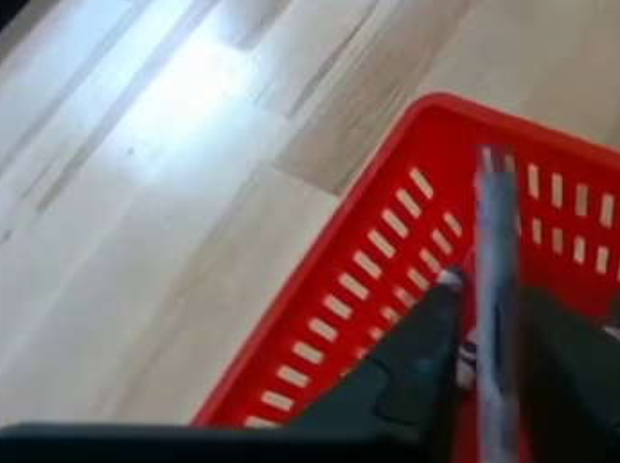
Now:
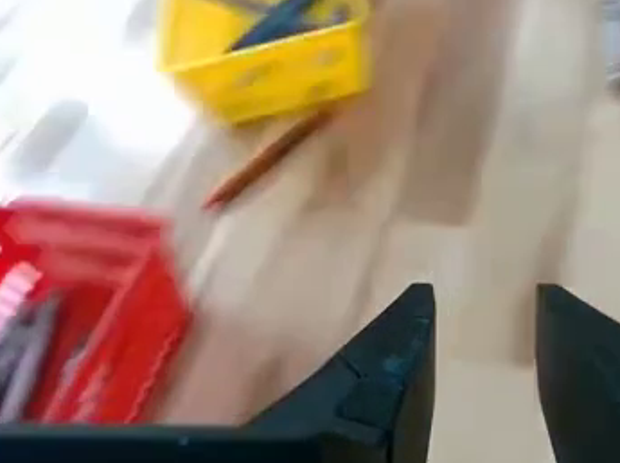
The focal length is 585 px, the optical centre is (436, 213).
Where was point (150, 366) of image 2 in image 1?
out of view
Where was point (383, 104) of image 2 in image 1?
out of view
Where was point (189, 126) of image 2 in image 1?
out of view
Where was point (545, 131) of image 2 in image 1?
out of view
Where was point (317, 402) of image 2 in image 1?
on the gripper
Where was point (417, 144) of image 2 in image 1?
out of view
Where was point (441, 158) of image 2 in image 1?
out of view
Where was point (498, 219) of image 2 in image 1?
out of view
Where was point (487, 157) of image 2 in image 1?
out of view
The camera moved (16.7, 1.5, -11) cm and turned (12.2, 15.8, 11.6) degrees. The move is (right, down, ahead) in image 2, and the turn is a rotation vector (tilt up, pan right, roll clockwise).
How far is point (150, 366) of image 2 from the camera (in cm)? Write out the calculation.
Same point in image 1: out of view, so can't triangulate
Depth: about 25.0 cm
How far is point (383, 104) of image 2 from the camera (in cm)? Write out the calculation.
Same point in image 1: out of view, so can't triangulate
Depth: about 34.3 cm
